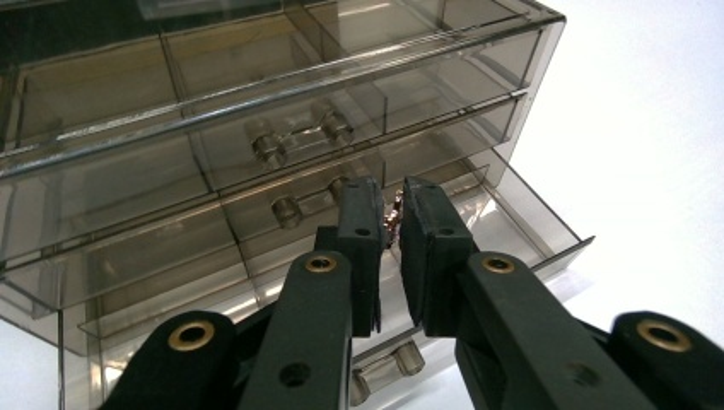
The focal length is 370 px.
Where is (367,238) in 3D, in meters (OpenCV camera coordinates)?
(0.001, 0.007, 0.078)

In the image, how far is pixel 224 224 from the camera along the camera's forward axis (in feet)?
0.49

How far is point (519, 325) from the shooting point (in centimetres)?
5.8

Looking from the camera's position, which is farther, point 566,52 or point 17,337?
point 566,52

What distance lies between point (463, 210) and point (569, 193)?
6.9 cm

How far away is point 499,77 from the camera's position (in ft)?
0.53

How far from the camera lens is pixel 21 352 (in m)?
0.17

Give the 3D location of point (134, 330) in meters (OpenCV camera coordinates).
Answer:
(-0.108, 0.059, 0.174)

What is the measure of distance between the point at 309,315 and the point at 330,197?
0.10 meters

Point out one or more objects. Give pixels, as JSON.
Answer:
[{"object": "small handle", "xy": [393, 221]}]

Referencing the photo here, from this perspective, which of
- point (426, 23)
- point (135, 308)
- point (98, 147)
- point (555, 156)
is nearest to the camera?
point (98, 147)

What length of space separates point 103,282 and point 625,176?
0.948ft

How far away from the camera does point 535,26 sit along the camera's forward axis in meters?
0.15

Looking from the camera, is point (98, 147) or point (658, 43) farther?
point (658, 43)

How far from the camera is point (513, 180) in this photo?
9.15 inches

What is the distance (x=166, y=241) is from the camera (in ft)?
0.47

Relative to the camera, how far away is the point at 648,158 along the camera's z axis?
0.805ft

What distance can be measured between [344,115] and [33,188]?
0.10 meters
